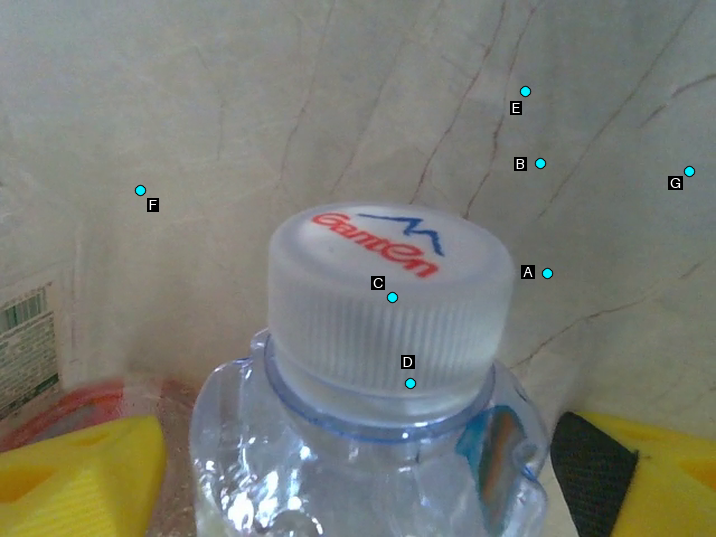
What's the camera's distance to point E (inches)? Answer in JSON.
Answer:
{"result_in": 2.6}
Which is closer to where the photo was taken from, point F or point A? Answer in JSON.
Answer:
{"result": "point A"}
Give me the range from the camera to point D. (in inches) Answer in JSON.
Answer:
{"result_in": 2.6}
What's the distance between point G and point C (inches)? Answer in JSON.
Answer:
{"result_in": 1.8}
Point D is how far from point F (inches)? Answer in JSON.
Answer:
{"result_in": 3.2}
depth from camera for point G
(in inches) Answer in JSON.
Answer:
{"result_in": 2.5}
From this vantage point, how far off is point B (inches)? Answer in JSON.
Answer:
{"result_in": 2.7}
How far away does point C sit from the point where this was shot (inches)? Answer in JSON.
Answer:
{"result_in": 2.4}
